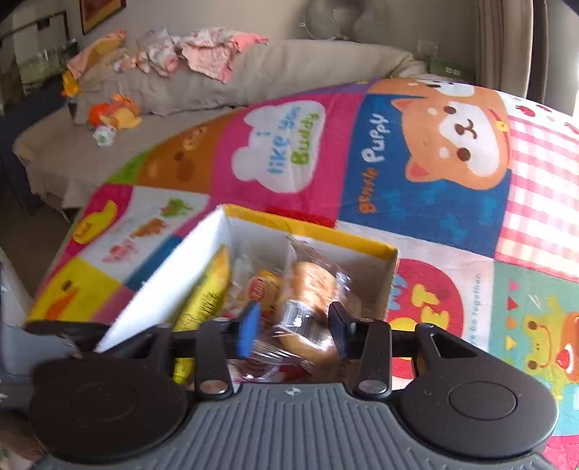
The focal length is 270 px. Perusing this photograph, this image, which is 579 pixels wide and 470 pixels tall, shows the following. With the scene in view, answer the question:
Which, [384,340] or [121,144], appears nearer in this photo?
[384,340]

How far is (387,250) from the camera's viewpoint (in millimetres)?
197

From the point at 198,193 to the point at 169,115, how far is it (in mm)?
970

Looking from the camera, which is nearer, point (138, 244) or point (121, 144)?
point (138, 244)

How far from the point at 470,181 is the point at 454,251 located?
8.2 cm

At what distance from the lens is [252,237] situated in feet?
0.797

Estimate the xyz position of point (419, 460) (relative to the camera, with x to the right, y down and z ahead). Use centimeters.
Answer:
(2.2, 3.9, 3.3)

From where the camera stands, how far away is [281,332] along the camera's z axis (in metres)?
0.138

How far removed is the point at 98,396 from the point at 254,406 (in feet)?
0.124

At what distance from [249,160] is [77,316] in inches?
12.01

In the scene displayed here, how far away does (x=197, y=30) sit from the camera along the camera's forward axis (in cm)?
87.2

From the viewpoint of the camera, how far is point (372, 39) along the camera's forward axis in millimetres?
724

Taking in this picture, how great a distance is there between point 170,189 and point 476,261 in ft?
1.492

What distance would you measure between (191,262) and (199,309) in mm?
43

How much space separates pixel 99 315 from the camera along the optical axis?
9.43 inches

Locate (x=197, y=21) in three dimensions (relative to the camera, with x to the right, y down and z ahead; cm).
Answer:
(-49.4, -112.4, 96.1)

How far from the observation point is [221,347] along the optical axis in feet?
0.243

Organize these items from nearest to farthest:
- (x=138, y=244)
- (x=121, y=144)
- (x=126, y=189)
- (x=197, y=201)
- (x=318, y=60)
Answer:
(x=138, y=244) → (x=197, y=201) → (x=126, y=189) → (x=318, y=60) → (x=121, y=144)

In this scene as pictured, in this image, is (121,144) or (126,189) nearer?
(126,189)

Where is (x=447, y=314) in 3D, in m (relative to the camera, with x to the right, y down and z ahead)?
(0.150, 0.070, 0.228)

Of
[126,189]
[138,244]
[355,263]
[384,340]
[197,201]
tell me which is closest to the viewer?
[384,340]

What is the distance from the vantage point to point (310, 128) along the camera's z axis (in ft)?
1.052

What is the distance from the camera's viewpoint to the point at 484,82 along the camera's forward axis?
49.2cm
